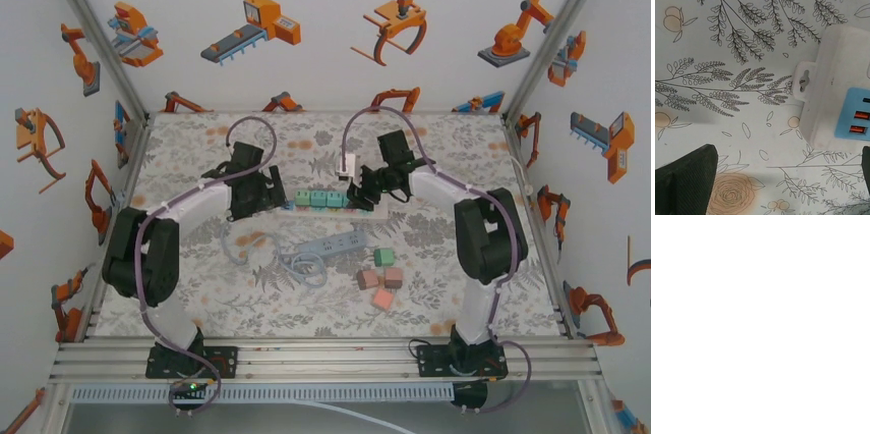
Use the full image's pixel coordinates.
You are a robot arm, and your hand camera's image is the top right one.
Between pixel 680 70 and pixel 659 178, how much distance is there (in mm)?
80

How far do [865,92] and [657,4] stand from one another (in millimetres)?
129

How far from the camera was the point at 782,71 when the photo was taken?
0.165 m

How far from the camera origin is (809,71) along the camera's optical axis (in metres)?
0.168

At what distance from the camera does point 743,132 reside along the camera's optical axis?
176mm

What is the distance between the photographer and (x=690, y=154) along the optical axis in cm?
12.7

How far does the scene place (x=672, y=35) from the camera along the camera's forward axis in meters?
0.149

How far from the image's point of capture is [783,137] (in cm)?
18.2

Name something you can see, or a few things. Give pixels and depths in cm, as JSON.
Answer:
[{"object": "worktop", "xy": [714, 31], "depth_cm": 15.1}, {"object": "white socket strip", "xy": [857, 51], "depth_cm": 13.6}]

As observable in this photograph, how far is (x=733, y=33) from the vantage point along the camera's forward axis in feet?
0.502

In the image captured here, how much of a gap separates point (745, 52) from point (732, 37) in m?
0.012

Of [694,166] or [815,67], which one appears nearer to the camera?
[694,166]

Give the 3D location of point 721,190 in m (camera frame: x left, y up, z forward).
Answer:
(0.031, -0.064, 0.190)

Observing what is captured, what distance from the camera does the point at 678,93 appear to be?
16.1 cm

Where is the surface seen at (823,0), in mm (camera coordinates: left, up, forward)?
(-39, 68, 154)

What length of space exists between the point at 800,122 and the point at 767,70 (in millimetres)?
44

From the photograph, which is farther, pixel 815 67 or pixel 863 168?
pixel 815 67

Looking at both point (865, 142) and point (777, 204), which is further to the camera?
point (777, 204)
